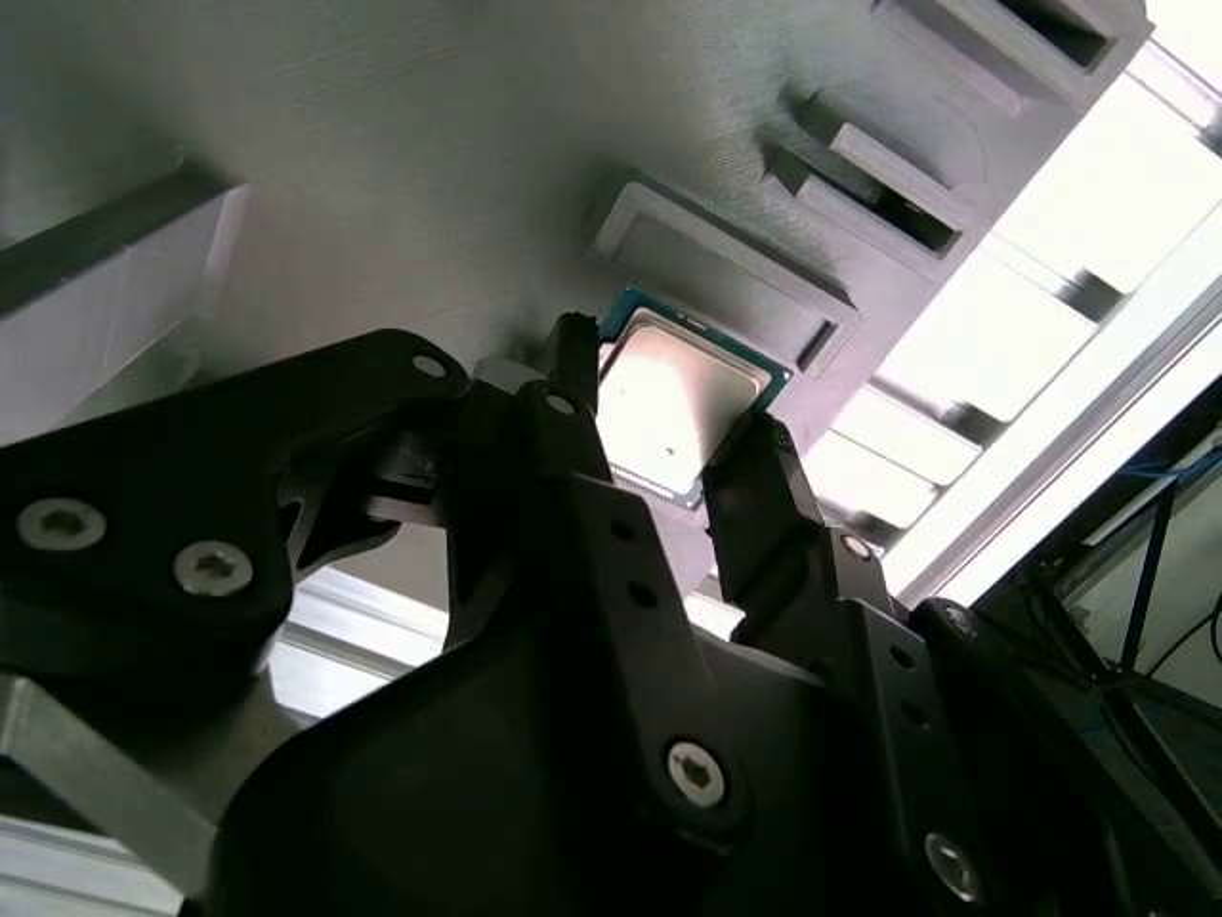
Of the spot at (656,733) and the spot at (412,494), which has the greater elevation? spot at (656,733)
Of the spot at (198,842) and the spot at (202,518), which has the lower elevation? spot at (202,518)
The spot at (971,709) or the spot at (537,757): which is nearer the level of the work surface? spot at (971,709)
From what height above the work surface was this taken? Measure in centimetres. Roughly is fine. 16
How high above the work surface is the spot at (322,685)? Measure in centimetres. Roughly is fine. 0
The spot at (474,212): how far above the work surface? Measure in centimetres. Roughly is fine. 0
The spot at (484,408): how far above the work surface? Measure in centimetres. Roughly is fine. 6
